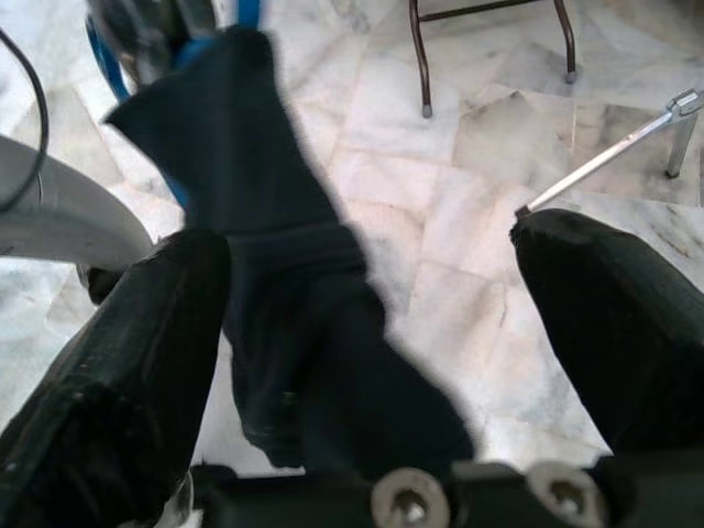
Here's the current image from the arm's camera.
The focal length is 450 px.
Q1. What's the distance from my viewpoint to the spot at <424, 145>?
A1. around 107.1 centimetres

Q2. So how far away from us is the spot at <178, 316> in this picture?
A2. around 6.6 centimetres

Q3. Along the viewing direction, how far away is the spot at <499, 316>?
A3. around 91.1 centimetres

Q4. What's the depth to the spot at <37, 331>?
A4. around 88.7 centimetres

Q5. nearer the camera? the spot at <578, 64> or the spot at <585, 358>
A5. the spot at <585, 358>

Q6. Give me the range from the camera to the spot at <615, 407>.
A6. around 7.1 centimetres

Q7. How much is the distance from the spot at <578, 64> to the spot at <178, 316>?
A7. around 142.7 centimetres

